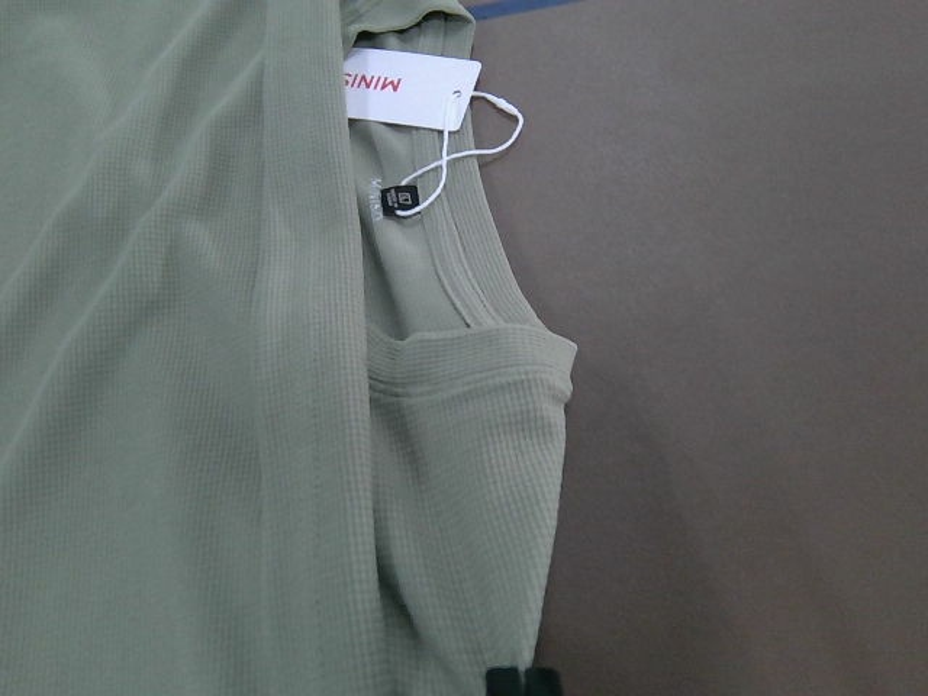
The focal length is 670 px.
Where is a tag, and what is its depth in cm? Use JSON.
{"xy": [400, 87], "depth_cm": 28.9}
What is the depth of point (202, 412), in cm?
24.0
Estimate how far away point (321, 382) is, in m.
0.206
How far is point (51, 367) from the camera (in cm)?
25.6
